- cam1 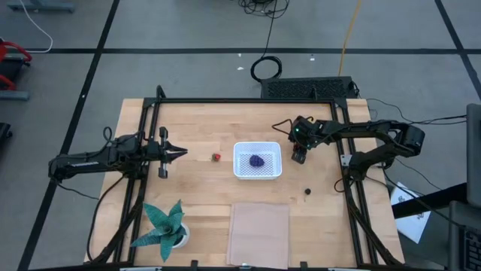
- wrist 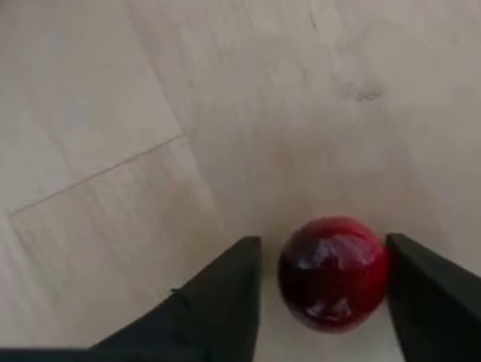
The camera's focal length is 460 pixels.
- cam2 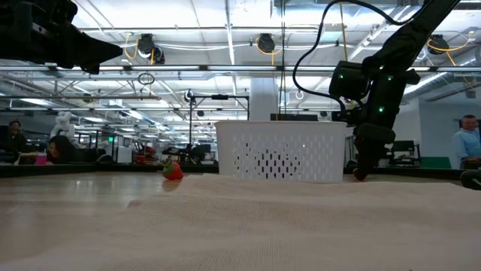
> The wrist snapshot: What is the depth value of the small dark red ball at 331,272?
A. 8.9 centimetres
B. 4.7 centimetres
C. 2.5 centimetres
A.
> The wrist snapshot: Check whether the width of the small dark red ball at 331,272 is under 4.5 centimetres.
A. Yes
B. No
A.
